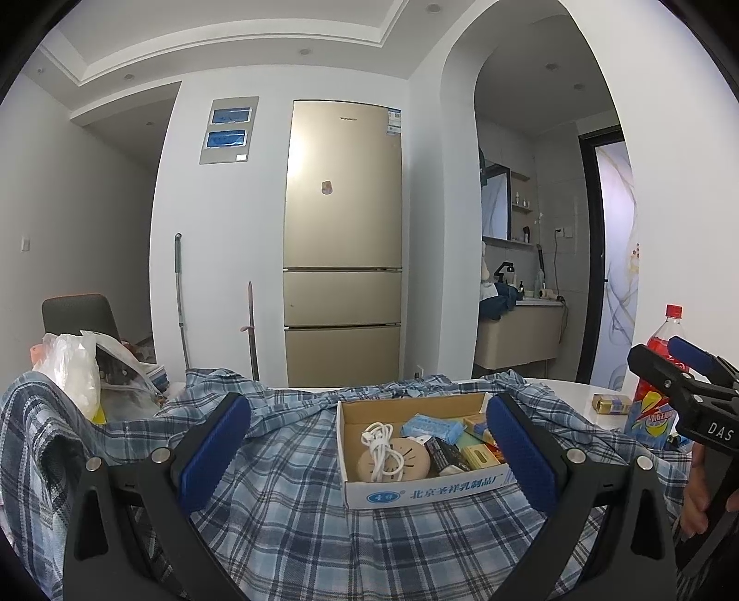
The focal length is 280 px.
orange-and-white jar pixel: Not found.
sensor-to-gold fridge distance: 1.2 m.
